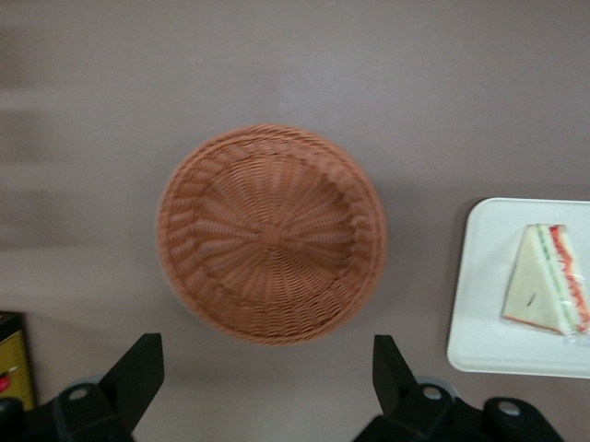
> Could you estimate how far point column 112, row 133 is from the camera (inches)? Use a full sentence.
The distance between the lens and point column 112, row 133 is 19.1 in.
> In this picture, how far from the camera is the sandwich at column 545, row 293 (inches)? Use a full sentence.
The sandwich at column 545, row 293 lies at roughly 17.6 in from the camera.
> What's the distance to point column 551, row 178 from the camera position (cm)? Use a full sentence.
From the viewpoint of this photo, point column 551, row 178 is 46.7 cm away.
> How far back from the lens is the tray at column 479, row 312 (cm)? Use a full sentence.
Seen from the camera, the tray at column 479, row 312 lies at a depth of 51.9 cm.
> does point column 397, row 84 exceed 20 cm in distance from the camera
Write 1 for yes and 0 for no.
1
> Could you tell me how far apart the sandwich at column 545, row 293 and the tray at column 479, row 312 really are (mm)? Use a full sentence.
The real-world distance between the sandwich at column 545, row 293 and the tray at column 479, row 312 is approximately 94 mm.
